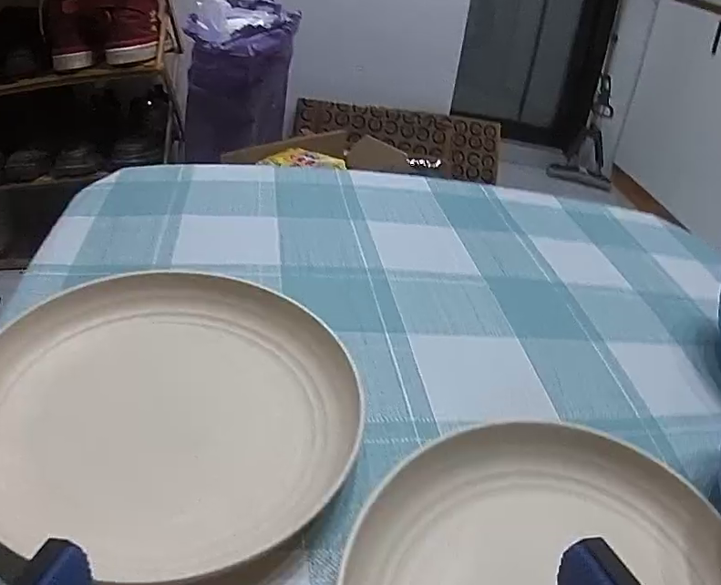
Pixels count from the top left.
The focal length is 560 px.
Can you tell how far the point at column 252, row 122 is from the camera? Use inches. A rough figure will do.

37

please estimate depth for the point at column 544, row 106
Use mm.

2025

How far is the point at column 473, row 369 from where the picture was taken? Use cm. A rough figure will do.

32

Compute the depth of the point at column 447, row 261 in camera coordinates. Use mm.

428

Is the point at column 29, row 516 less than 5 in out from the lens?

no

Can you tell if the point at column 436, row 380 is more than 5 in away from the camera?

yes

